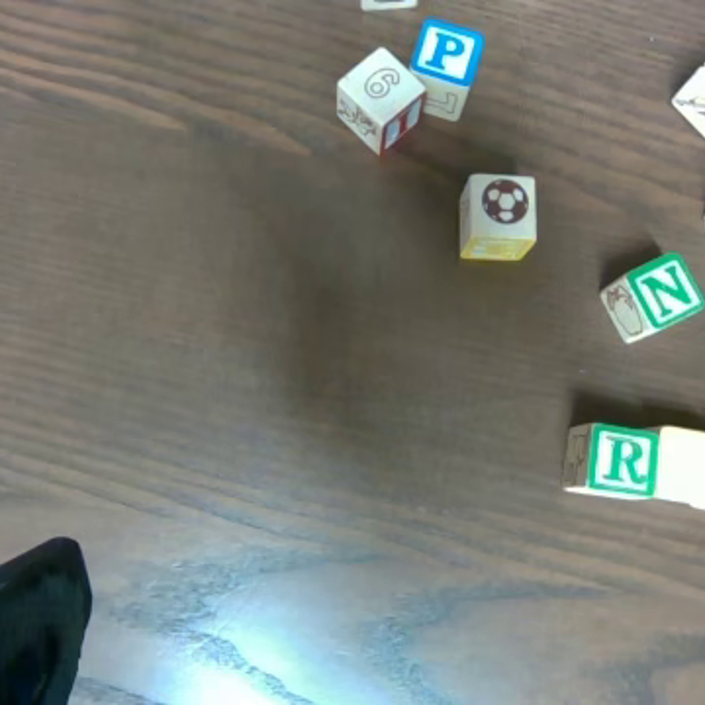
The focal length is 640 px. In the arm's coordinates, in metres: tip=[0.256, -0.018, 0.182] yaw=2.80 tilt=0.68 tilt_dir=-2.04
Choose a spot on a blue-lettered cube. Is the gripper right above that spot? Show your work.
Blue-lettered cube: at (451, 46)
Going straight down, the gripper lands at: (347, 520)
Gap right in the picture ~ 0.042 m
Gap up in the picture ~ 0.216 m
Picture right, in the arm's axes = (cos(yaw), sin(yaw)) = (cos(2.80), sin(2.80)) = (-0.942, 0.335)
Picture up, in the arm's axes = (-sin(yaw), cos(yaw)) = (-0.335, -0.942)
Move = gap right * picture right + gap up * picture up = 0.042 * (-0.942, 0.335) + 0.216 * (-0.335, -0.942) = (-0.112, -0.189) m
Target = tip + move = (0.256, -0.018) + (-0.112, -0.189) = (0.144, -0.207) m
Length of the move = sqrt((-0.112)**2 + (-0.189)**2) = 0.220 m
Lined up (within 0.02 m)? 0.220 >= 0.02, so no
